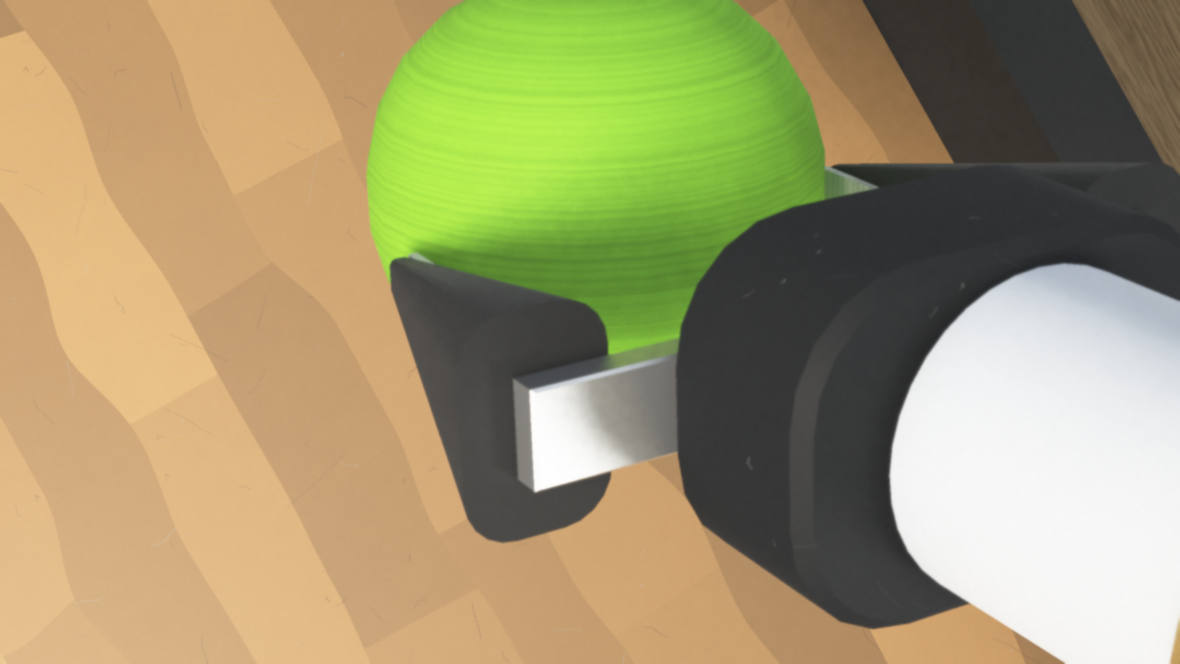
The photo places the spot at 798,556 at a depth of 29.8 centimeters.
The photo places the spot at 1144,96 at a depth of 152.6 centimeters.
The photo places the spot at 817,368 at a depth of 28.9 centimeters.
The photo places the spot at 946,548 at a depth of 28.9 centimeters.
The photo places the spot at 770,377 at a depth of 29.4 centimeters.
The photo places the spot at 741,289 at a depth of 30.5 centimeters.
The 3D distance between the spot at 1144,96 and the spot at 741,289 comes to 128.1 centimeters.
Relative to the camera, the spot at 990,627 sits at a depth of 62.0 centimeters.
